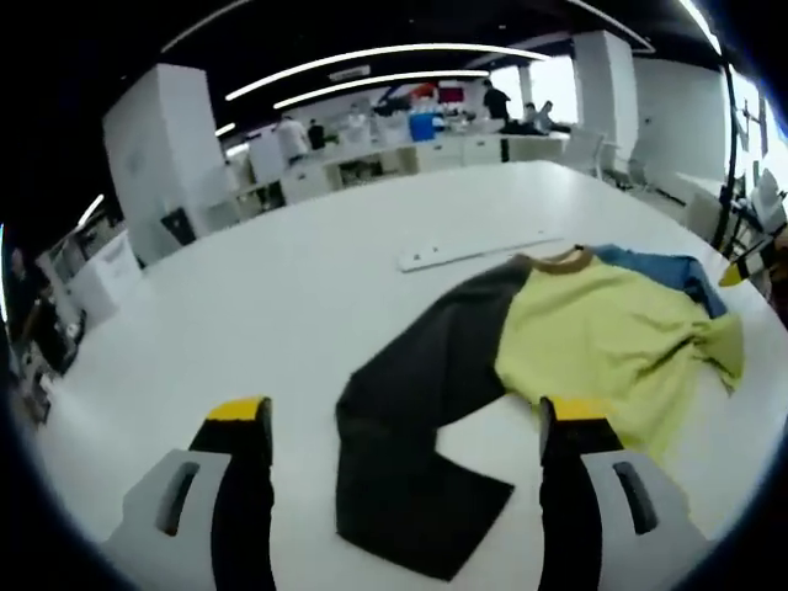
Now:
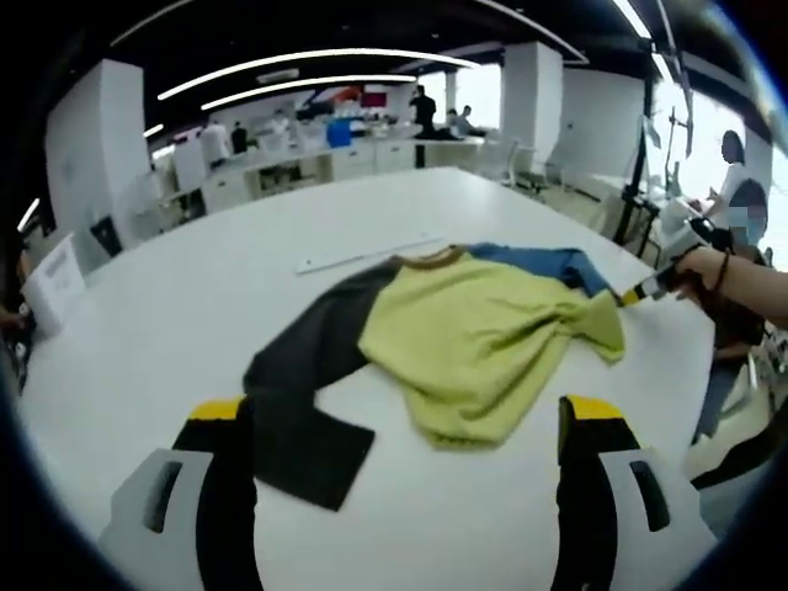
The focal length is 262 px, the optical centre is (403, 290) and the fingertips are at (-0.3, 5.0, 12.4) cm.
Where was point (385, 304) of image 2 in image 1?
[520, 315]
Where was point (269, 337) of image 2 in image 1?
[370, 353]
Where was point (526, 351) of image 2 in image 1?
[670, 379]
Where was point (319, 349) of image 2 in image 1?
[444, 371]
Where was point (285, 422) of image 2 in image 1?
[397, 471]
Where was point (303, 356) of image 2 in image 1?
[422, 380]
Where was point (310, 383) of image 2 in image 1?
[432, 418]
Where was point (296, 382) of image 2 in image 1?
[411, 416]
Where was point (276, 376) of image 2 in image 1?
[383, 405]
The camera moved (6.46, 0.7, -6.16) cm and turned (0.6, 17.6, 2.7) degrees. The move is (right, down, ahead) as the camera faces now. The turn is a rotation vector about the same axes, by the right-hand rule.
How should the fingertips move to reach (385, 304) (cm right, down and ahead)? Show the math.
Match in image 1: (520, 315)
Lens distortion: too large to triangulate
Depth by eye ≈ 34.2 cm
Right of the camera = (x - centre x) × depth / focal length = (385 - 403) × 34.2 / 262 = -2.3 cm
Down from the camera = (y - centre y) × depth / focal length = (304 - 290) × 34.2 / 262 = 1.8 cm
Offset = (right, down, depth) - fingertips = (-2.3, 1.8, 34.2) - (-0.3, 5.0, 12.4) = (-2.0, -3.2, 21.8) cm
Between the fingers? no
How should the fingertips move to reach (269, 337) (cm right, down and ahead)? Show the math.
Match in image 1: (370, 353)
Lens distortion: too large to triangulate
Depth by eye ≈ 30.1 cm
Right of the camera ≈ -17.3 cm
Down from the camera ≈ 6.1 cm
Offset = (right, down, depth) - fingertips = (-17.3, 6.1, 30.1) - (-0.3, 5.0, 12.4) = (-17.0, 1.1, 17.7) cm
Between the fingers? no
